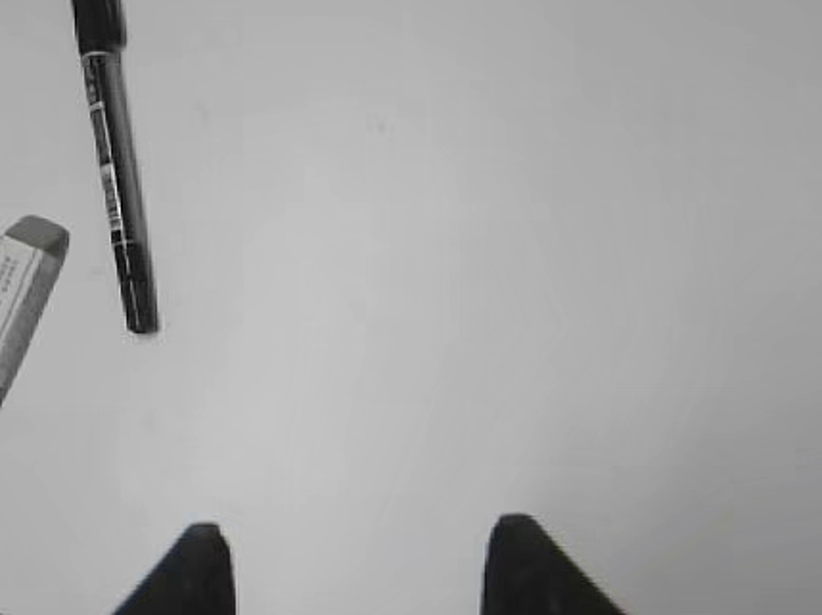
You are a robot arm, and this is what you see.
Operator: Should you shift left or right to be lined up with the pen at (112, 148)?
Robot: left
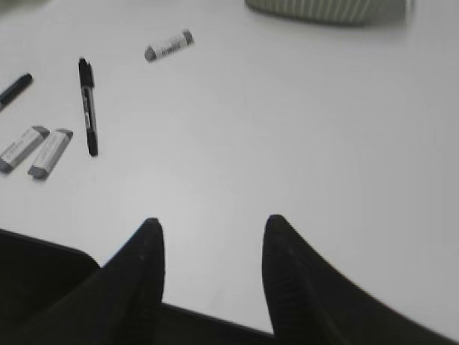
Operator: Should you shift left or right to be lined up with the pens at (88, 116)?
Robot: left
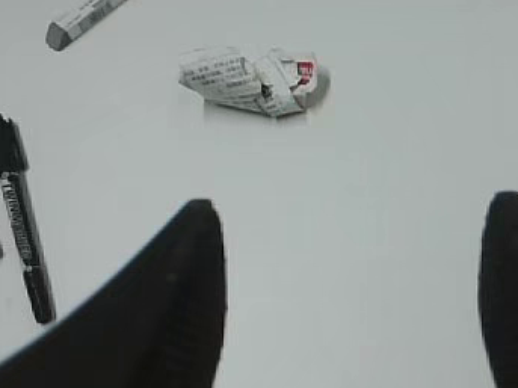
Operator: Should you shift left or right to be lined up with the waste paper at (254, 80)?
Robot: left
